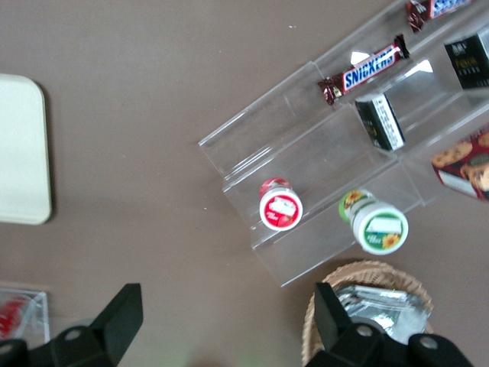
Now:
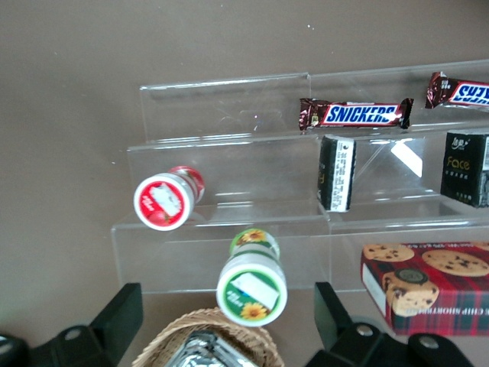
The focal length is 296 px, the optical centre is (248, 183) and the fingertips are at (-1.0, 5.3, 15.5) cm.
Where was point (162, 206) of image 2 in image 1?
[282, 212]
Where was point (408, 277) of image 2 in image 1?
[478, 162]
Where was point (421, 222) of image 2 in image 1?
[463, 120]
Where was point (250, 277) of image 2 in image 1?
[376, 220]
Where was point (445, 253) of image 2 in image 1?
out of view
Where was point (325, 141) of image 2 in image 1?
[360, 105]
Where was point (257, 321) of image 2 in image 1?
[395, 246]
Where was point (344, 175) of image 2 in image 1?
[390, 120]
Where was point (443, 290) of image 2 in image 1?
out of view
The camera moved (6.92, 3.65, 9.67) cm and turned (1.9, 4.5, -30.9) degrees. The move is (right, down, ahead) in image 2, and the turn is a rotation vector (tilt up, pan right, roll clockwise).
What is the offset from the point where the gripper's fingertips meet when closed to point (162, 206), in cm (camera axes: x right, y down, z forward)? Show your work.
In image 1: (282, 212)
Lens distortion: small
Corrected for the turn = (282, 212) rotated by (-1.9, -4.5, 30.9) degrees = (238, 229)
Shift in x = 238 - 162 = 76 px
Pixels from centre = 238 - 248 = -10 px
Depth = (focal length * move right - pixels from centre * move ahead) / shift = (296 * 6.92 - (-10) * 9.67) / 76 = (2048.32 - (-96.7)) / 76 = 2145.02 / 76 = 28.2 cm
Right of the camera = (x - centre x) * depth / focal length = (162 - 248) * 28.2 / 296 = -8.2 cm
Down from the camera = (y - centre y) * depth / focal length = (206 - 183) * 28.2 / 296 = 2.2 cm
From the fingertips = (right, down, depth) - fingertips = (-8.2, 2.2, 28.2) - (-1.0, 5.3, 15.5) = (-7.2, -3.1, 12.7) cm
Is that point where the fingertips would close? no
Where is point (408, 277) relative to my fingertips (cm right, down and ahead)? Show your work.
In image 1: (478, 162)
Lens distortion: small, but the parallax is too slight for a reliable depth
Estimated depth: about 23.4 cm
Right of the camera: about 12.8 cm
Down from the camera: about 7.5 cm
From the fingertips = (right, down, depth) - fingertips = (12.8, 7.5, 23.4) - (-1.0, 5.3, 15.5) = (13.8, 2.2, 7.9) cm
Is that point where the fingertips would close? no
